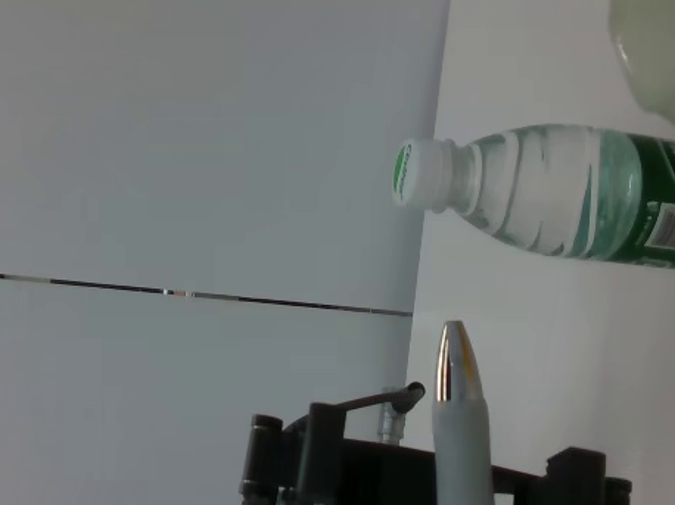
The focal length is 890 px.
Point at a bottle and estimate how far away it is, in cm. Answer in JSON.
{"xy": [556, 190], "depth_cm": 38.3}
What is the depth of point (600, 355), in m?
0.547
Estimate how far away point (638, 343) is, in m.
0.511
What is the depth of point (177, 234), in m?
0.845
